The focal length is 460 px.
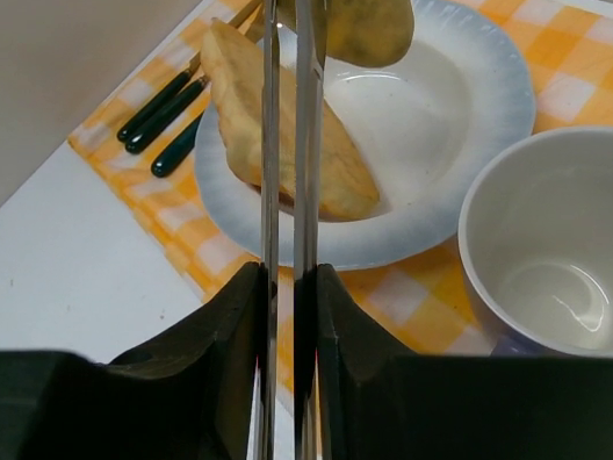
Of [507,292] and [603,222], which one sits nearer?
[603,222]

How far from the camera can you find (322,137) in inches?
10.37

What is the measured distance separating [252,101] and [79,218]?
0.207 meters

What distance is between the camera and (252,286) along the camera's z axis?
0.419 ft

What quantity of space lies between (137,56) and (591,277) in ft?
1.357

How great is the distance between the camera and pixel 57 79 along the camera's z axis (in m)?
0.391

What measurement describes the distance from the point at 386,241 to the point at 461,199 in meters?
0.044

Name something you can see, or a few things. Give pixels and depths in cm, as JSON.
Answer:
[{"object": "white mug", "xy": [575, 244], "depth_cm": 20.6}, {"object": "white plate", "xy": [435, 139], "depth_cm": 28.0}]

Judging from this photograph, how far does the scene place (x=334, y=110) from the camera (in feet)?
1.035

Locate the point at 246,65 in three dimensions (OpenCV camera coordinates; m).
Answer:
(-0.036, -0.100, 0.274)

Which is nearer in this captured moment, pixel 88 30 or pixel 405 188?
pixel 405 188

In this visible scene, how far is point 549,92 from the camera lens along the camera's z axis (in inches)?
10.59

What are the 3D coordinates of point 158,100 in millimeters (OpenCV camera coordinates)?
(-127, -111, 387)

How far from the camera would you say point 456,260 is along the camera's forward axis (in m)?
0.253

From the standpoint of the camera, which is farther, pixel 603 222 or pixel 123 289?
pixel 123 289

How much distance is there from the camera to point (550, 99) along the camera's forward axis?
26.8 cm

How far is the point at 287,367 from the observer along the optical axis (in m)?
0.255

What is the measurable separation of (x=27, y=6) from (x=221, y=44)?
191mm
